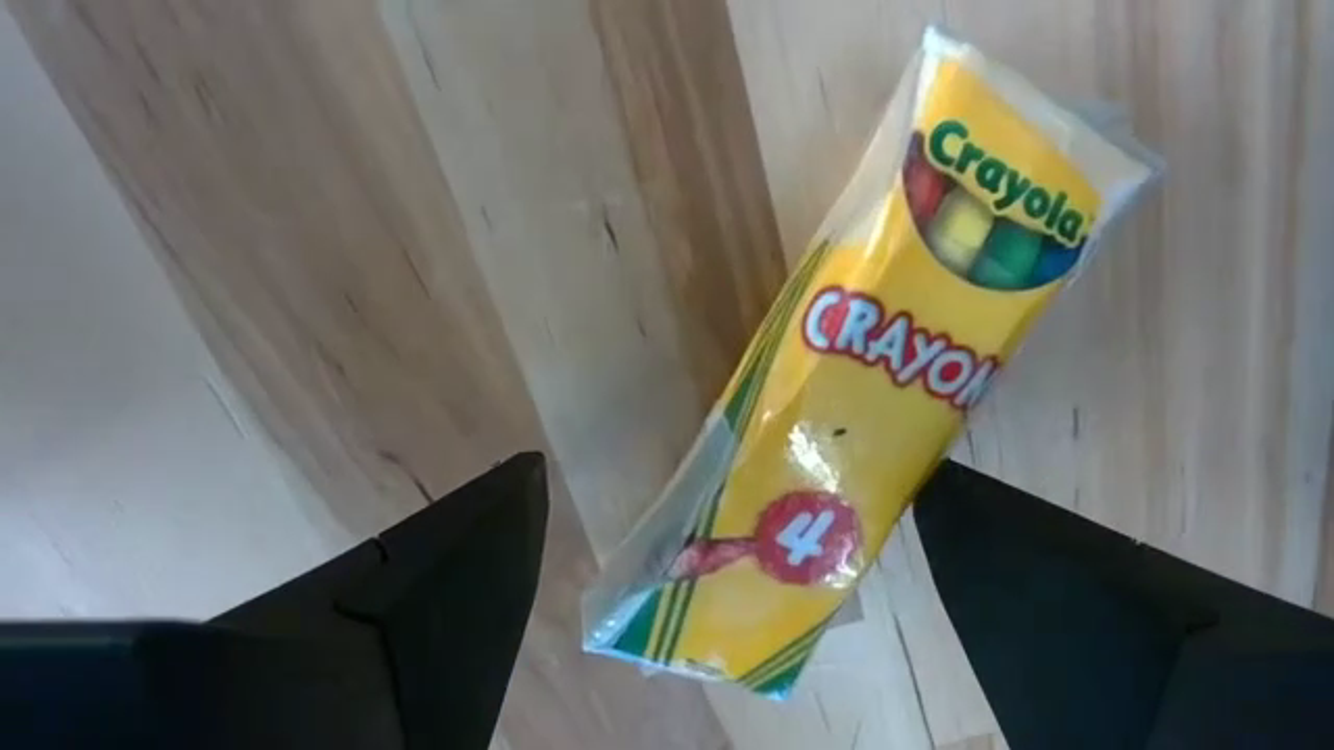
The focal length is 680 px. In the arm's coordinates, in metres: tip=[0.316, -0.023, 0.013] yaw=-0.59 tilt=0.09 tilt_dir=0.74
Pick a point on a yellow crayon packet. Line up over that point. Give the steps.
Yellow crayon packet: pixel (876, 396)
Going straight down, the gripper lands at: (733, 499)
Gap right in the image: about 0.015 m
Gap up in the image: about 0.024 m
Image right, in the arm's axes = (cos(yaw), sin(yaw)) = (cos(-0.59), sin(-0.59)) = (0.831, -0.556)
Image up, in the arm's axes = (-sin(yaw), cos(yaw)) = (0.556, 0.831)
Move = gap right * image right + gap up * image up = 0.015 * (0.831, -0.556) + 0.024 * (0.556, 0.831) = (0.026, 0.012) m
New position = tip + move = (0.316, -0.023) + (0.026, 0.012) = (0.342, -0.011) m
Distance to move = sqrt(0.026^2 + 0.012^2) = 0.029 m
Lined up to begin with (within 0.02 m)? 0.029 >= 0.02, so no
